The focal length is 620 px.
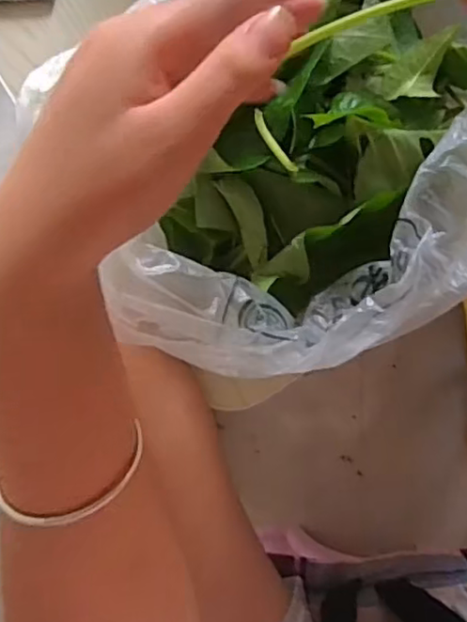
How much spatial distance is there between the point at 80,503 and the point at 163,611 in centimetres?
9.4

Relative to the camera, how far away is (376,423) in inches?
33.45

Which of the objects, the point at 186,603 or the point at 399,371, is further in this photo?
the point at 399,371

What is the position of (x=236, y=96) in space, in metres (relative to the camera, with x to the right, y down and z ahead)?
(0.001, -0.072, 0.203)

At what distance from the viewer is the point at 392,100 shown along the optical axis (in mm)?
363

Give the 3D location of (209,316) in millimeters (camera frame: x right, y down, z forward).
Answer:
(-12, 2, 315)

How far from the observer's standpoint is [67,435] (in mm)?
253

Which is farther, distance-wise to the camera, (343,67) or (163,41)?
(343,67)

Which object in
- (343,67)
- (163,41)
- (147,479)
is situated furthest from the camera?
(343,67)

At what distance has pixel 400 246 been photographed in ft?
1.015

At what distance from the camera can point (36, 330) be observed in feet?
0.741

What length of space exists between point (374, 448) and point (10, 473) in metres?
0.660

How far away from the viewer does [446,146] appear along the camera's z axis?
305 mm

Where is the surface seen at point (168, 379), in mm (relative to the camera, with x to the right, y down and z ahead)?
(-38, 41, 387)

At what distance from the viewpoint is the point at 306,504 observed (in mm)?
850

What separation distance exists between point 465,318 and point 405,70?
52.0 cm

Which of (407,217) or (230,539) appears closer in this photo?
(407,217)

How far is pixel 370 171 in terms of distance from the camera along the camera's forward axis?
0.343 metres

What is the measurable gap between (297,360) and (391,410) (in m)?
0.573

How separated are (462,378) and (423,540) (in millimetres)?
220

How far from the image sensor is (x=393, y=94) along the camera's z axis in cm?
36.6

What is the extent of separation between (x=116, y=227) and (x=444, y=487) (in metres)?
0.753

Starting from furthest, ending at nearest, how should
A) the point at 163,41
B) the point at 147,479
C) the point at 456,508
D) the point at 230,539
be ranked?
the point at 456,508, the point at 230,539, the point at 147,479, the point at 163,41
